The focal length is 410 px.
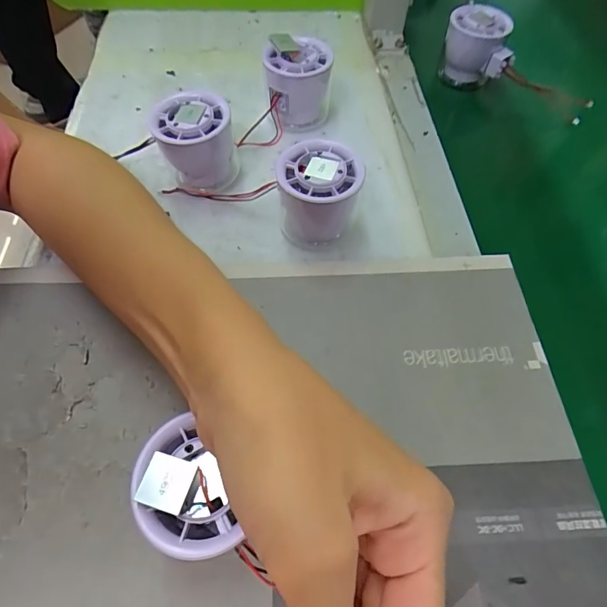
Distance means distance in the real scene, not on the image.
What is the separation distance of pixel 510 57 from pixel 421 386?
34.9 cm

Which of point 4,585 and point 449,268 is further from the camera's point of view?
point 449,268

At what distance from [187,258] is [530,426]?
8.19 inches

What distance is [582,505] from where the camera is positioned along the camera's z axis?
0.692 feet

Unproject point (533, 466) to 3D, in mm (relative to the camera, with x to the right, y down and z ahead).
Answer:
(124, 88, 220)

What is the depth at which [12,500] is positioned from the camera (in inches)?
8.33

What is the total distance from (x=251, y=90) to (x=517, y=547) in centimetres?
40.3

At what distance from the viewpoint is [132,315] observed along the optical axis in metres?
0.184

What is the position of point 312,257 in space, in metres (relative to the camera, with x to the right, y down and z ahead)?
(0.007, -0.033, 0.296)

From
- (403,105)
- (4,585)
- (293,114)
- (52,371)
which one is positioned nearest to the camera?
(4,585)

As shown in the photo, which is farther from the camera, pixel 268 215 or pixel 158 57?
pixel 158 57

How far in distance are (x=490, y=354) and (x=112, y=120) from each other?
38.6 cm

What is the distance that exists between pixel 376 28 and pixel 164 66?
23.8cm

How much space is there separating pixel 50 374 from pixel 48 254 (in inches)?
3.82

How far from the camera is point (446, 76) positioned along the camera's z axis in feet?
1.420

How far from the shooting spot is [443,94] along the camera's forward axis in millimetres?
449

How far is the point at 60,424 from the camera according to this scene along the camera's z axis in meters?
0.228

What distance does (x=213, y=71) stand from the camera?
0.422 m

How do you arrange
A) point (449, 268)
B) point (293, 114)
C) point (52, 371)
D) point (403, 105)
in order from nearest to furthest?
1. point (52, 371)
2. point (449, 268)
3. point (293, 114)
4. point (403, 105)

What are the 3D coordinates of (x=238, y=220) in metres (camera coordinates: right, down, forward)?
(-0.050, -0.063, 0.313)

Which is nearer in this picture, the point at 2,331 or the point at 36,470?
the point at 36,470

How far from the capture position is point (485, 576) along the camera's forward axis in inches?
7.73

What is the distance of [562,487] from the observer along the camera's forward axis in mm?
215
